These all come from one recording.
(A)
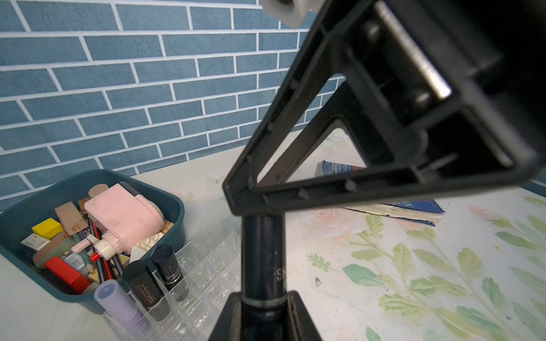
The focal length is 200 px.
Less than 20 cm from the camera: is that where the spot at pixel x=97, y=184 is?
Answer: Nope.
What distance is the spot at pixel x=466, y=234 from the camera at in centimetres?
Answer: 36.1
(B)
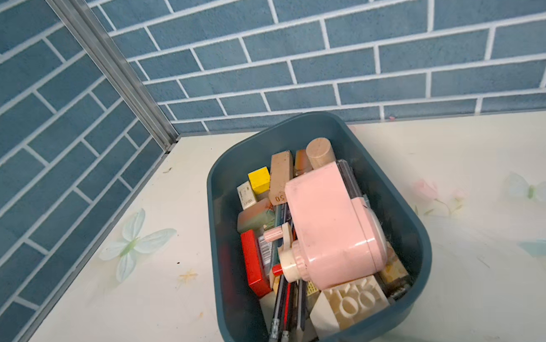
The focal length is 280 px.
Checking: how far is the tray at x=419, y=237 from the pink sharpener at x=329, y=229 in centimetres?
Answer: 6.5
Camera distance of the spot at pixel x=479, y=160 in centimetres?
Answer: 28.8
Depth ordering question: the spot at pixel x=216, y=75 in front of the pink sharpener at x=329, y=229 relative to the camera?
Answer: Nope.
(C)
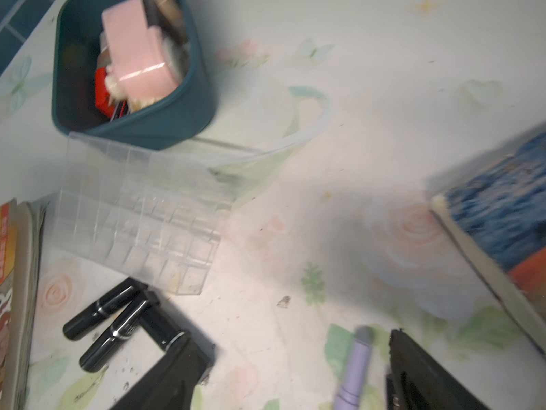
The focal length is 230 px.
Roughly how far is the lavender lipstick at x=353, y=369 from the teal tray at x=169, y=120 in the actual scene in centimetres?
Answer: 28.4
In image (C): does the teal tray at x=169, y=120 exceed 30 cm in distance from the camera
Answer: Nope.
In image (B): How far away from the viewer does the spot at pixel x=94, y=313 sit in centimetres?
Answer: 34.2
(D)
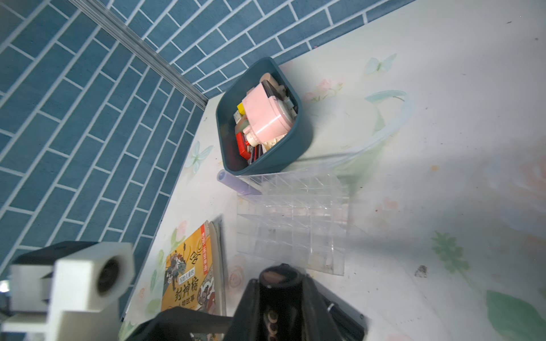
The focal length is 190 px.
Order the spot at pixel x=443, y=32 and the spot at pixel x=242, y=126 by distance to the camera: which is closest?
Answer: spot at pixel x=443, y=32
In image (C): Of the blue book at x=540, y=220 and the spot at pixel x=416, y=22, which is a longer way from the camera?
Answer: spot at pixel x=416, y=22
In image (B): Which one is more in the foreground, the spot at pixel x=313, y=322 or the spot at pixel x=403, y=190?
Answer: spot at pixel x=313, y=322
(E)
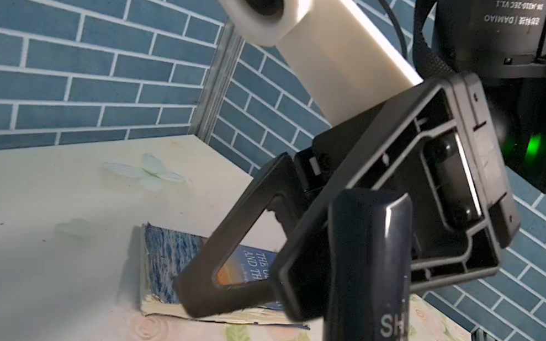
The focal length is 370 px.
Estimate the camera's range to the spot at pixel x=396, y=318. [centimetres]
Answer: 6.6
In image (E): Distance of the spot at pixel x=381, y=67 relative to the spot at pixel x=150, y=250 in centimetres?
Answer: 39.9
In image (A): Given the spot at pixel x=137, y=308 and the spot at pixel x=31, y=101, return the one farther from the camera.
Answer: spot at pixel x=31, y=101
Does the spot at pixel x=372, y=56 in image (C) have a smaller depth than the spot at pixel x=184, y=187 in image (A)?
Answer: Yep.
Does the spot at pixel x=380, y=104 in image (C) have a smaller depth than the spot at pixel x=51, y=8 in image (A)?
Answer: Yep.
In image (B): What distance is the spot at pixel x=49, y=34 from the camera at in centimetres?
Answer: 46.2
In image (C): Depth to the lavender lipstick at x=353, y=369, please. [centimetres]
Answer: 18.1
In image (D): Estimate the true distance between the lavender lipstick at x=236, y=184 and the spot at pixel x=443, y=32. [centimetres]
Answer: 35.7
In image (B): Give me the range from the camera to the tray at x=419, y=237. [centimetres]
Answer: 19.0
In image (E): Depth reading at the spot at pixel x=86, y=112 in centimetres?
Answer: 65.3
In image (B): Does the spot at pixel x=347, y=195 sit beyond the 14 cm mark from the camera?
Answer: Yep.
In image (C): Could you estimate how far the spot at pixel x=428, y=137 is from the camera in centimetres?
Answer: 23.7
